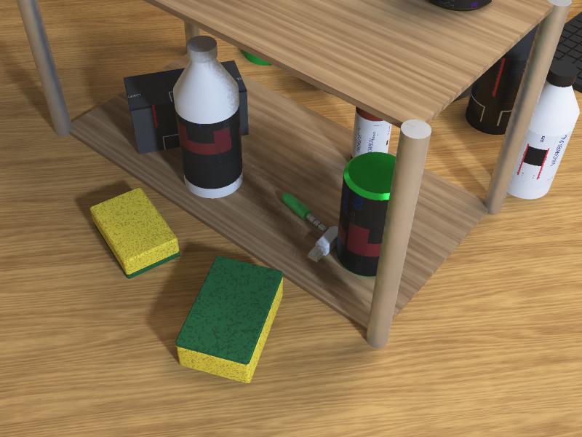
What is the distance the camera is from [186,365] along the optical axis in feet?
2.149

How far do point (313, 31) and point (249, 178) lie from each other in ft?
0.929

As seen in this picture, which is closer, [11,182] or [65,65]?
[11,182]

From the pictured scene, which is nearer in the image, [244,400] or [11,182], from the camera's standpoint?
[244,400]

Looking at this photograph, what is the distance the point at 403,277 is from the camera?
73.0 cm

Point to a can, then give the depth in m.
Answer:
[364,211], 0.657 m

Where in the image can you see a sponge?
(230, 319)

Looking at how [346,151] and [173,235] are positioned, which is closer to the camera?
[173,235]

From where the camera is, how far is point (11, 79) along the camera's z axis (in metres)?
0.967

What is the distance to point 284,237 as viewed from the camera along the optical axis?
76.6 centimetres

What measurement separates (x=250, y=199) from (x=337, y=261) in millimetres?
133

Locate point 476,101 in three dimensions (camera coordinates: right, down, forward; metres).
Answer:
(0.236, -0.149, 0.887)

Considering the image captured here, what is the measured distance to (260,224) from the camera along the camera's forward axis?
778mm

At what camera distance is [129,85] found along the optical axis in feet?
2.737

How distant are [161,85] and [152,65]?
0.177 m

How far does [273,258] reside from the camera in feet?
2.445

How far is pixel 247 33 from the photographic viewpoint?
0.572 m

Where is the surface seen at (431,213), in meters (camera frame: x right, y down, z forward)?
(0.160, -0.005, 0.794)

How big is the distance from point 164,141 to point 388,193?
13.00 inches
